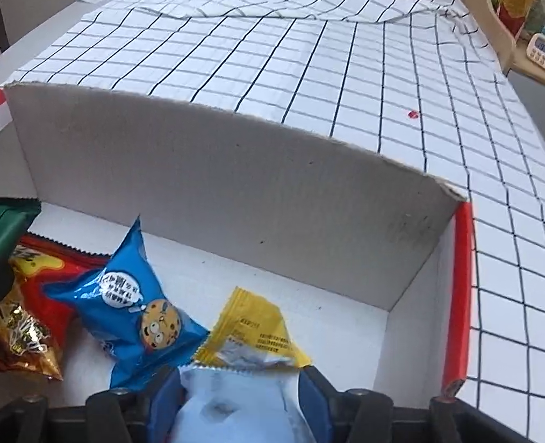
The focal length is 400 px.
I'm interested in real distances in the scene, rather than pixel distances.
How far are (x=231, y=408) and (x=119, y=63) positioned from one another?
0.443 meters

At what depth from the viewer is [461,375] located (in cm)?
11.8

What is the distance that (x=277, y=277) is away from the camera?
0.261 m

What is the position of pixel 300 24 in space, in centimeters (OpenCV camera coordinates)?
(4.7, -31.0, 57.3)

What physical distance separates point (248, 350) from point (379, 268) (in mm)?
91

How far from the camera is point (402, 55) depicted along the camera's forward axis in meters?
0.550

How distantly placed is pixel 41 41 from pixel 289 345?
1.872 ft

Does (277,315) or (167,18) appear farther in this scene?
(167,18)

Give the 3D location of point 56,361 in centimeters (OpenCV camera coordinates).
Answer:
(-10.3, 6.4, 16.2)

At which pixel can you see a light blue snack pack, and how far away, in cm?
(244, 426), 11.9 cm

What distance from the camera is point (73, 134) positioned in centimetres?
22.2

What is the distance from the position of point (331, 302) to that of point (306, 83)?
0.927ft

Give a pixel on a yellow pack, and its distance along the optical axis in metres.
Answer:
[255,335], 0.194 metres

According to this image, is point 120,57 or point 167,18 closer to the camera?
point 120,57

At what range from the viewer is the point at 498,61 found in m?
0.605

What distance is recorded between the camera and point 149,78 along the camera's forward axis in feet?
1.364

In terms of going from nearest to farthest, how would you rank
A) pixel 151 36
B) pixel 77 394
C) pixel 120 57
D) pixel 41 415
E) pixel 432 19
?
pixel 41 415
pixel 77 394
pixel 120 57
pixel 151 36
pixel 432 19

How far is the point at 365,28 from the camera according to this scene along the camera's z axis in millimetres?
607

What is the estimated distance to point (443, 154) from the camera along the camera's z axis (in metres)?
0.388

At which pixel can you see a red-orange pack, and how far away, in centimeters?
[34, 292], 17.3 centimeters

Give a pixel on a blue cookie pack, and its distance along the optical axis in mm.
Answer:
[131, 302], 181 mm
